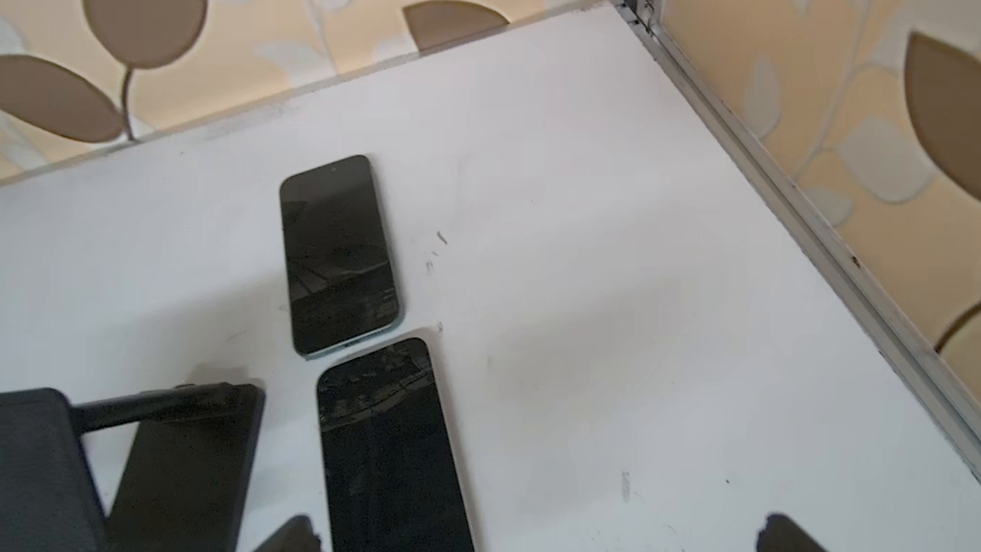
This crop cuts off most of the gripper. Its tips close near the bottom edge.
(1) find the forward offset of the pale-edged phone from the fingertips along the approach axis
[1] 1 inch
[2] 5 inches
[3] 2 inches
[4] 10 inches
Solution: [2] 5 inches
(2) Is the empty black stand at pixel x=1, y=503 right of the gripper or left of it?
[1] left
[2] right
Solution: [1] left
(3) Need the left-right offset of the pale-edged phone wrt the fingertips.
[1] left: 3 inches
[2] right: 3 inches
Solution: [1] left: 3 inches
